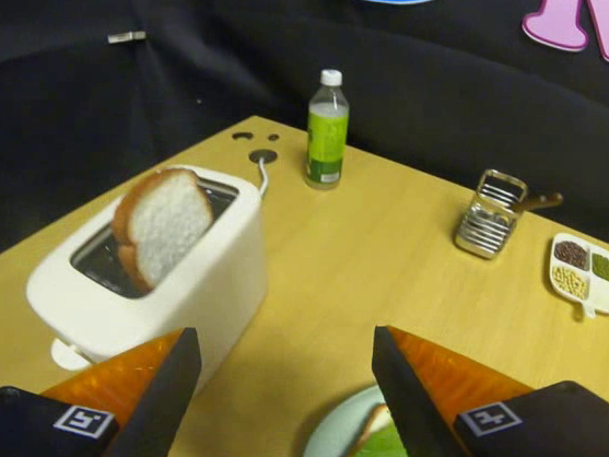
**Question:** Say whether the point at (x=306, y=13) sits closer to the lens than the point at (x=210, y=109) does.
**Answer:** yes

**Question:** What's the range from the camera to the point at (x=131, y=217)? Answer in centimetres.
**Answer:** 20.2 centimeters

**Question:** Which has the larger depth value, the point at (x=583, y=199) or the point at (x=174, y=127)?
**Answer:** the point at (x=174, y=127)

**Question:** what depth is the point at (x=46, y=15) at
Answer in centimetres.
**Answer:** 49.7 centimeters

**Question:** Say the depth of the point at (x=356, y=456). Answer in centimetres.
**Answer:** 25.2 centimeters

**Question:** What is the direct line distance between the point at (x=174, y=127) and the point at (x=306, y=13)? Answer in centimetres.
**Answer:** 52.7 centimeters

